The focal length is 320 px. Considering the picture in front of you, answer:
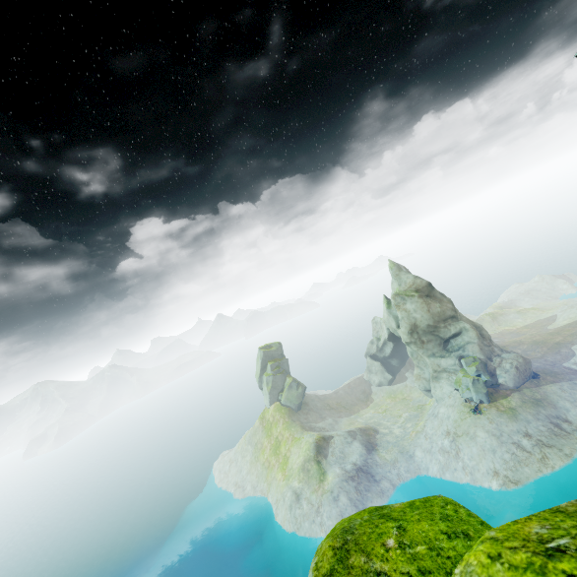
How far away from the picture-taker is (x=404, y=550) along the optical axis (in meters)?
2.10

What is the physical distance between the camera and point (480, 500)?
4717cm

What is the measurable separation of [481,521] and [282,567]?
67455 mm

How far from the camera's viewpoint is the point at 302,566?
167 feet

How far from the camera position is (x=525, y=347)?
240 ft

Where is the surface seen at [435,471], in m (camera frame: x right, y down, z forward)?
(24.19, 30.11, 53.63)

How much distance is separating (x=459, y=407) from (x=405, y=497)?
1749 centimetres

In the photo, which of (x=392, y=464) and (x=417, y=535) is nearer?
(x=417, y=535)

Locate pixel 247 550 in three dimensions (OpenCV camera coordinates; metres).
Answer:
(-7.80, 49.58, 61.06)

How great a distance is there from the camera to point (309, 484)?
58.1 m

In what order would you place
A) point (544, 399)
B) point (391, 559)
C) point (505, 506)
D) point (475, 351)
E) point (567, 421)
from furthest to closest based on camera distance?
point (475, 351) → point (544, 399) → point (567, 421) → point (505, 506) → point (391, 559)

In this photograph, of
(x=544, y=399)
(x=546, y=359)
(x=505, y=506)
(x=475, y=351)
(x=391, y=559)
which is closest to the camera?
(x=391, y=559)

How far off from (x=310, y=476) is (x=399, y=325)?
35.3m

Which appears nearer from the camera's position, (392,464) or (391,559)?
(391,559)

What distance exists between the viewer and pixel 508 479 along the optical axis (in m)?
46.4

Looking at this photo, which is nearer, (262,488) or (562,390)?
(562,390)

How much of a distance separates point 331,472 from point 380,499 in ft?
29.3

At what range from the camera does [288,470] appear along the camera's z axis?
64.6 meters

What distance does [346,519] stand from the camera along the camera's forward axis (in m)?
2.92

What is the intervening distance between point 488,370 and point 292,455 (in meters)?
41.6

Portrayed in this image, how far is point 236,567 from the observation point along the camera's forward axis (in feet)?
193

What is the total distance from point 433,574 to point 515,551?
154cm

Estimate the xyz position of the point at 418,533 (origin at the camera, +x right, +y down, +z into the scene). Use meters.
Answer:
(0.85, 1.60, 2.14)
